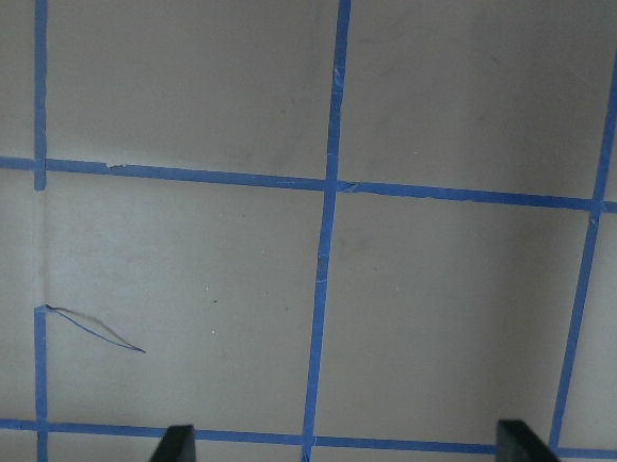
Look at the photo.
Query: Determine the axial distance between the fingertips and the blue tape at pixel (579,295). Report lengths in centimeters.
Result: Roughly 29.5 cm.
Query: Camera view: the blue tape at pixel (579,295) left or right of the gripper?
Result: Right.
